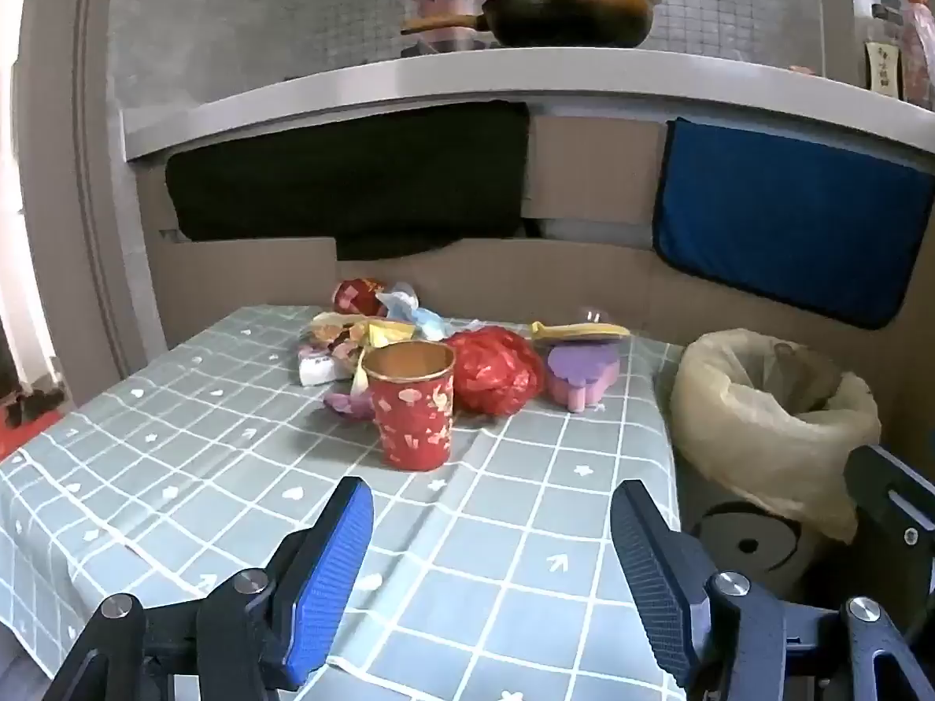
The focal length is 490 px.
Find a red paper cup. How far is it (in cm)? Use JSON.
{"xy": [424, 425], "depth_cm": 32.8}
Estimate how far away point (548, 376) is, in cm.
45.0
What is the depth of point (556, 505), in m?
0.315
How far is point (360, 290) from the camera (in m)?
0.625
